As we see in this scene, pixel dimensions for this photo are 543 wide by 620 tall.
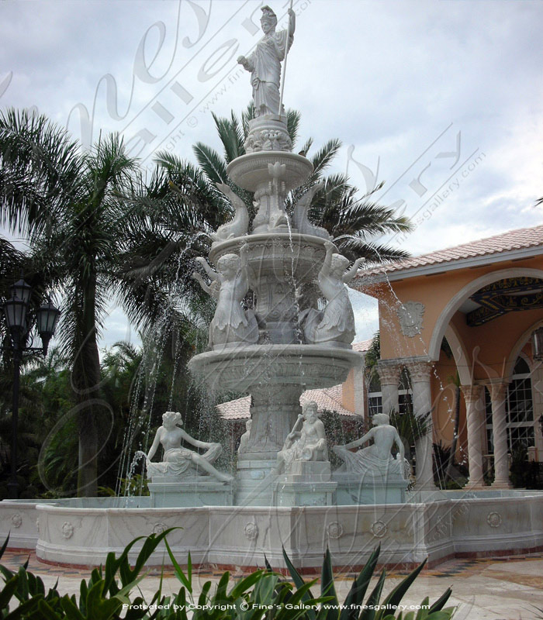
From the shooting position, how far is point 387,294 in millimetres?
17250

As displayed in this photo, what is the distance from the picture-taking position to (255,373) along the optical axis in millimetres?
8562

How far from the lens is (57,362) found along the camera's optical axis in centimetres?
1400

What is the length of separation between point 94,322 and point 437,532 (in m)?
7.40

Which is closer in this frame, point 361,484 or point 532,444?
point 361,484

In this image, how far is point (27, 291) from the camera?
30.8 feet

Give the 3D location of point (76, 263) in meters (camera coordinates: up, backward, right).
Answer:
(0.83, -12.62, -3.52)

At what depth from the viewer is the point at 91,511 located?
689cm

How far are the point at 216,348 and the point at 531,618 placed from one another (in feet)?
16.9

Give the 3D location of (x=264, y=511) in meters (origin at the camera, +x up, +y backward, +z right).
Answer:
(-1.87, -6.48, -0.07)

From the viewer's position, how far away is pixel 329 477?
7590 millimetres

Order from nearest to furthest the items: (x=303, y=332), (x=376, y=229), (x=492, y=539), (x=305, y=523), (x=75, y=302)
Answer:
(x=305, y=523)
(x=492, y=539)
(x=303, y=332)
(x=75, y=302)
(x=376, y=229)

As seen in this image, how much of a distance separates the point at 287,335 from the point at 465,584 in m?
4.26

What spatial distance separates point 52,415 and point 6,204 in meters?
14.9

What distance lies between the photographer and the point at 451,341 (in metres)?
19.9

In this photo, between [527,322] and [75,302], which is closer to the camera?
[75,302]

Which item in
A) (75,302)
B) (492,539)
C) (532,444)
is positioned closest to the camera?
(492,539)

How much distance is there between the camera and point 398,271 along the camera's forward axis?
1638 cm

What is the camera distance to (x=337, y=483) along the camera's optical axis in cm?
761

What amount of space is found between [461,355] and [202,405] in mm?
7521

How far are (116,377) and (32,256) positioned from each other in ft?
28.7

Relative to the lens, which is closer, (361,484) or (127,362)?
(361,484)

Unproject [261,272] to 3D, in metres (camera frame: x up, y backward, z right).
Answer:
(0.52, -9.58, -0.14)
